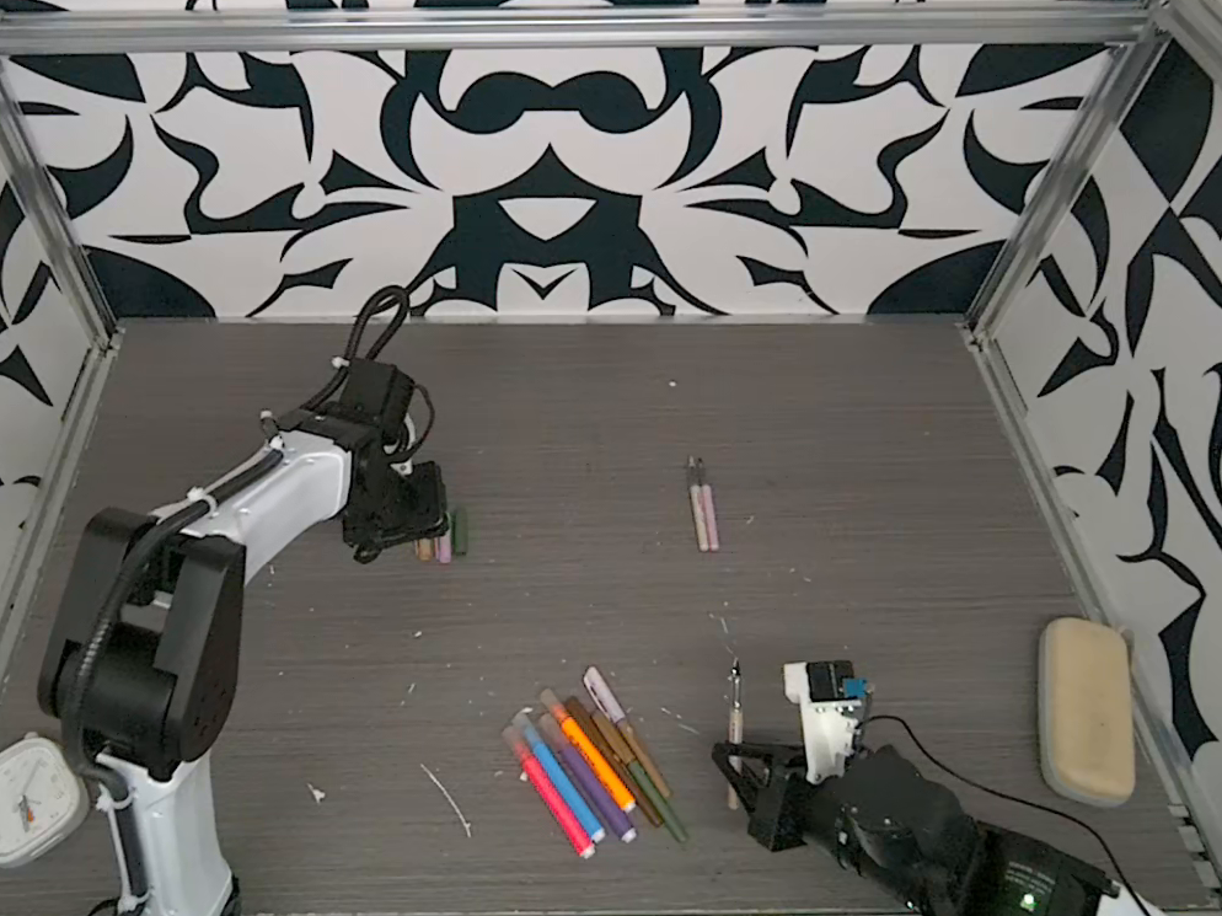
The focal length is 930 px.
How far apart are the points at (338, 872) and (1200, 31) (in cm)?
109.1
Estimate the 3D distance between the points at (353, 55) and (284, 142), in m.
0.138
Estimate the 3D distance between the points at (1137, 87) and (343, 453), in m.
0.919
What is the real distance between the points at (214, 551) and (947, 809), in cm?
48.9
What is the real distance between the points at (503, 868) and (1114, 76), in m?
1.007
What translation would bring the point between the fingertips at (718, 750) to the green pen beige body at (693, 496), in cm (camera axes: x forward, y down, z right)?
24.2, -20.1, 2.8
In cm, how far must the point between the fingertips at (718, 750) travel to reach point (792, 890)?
13.1
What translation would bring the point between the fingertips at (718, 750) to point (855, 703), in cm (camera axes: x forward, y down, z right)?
-8.7, -6.8, 8.6
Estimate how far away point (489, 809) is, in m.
0.843
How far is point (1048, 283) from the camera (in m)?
1.147
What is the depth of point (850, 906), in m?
0.790
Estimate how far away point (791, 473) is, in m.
1.077
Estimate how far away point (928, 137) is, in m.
1.073
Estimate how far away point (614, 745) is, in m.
0.868
